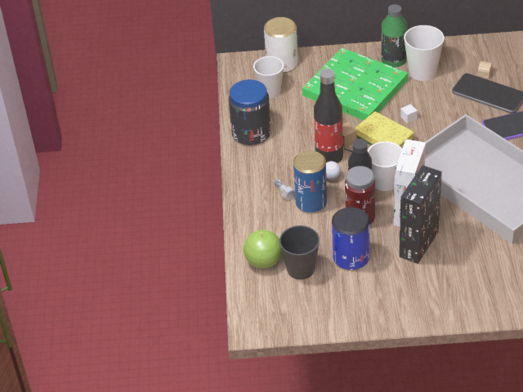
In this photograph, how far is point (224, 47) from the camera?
10.919ft

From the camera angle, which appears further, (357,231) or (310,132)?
(310,132)

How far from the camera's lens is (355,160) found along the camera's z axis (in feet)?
8.753

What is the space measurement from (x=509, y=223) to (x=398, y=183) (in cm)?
25.6

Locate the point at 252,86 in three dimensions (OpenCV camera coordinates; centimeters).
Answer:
(-2.0, -23.4, 284.2)

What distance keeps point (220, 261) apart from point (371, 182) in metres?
1.257

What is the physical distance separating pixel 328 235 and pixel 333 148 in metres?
0.213

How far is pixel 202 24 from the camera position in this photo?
4.599m

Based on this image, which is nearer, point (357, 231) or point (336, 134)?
point (357, 231)

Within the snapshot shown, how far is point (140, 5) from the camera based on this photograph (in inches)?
184.98

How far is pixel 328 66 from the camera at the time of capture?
303.1 centimetres

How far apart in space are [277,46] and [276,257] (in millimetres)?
608

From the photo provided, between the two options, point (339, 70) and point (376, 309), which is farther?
point (339, 70)

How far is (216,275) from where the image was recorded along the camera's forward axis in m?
3.777

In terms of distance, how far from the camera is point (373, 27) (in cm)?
330.5

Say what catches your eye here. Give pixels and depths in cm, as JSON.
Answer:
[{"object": "cube", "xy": [409, 113], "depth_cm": 289.9}]

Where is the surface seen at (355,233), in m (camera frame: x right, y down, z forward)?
(0.181, 0.071, 2.546)

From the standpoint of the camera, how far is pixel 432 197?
2561 mm
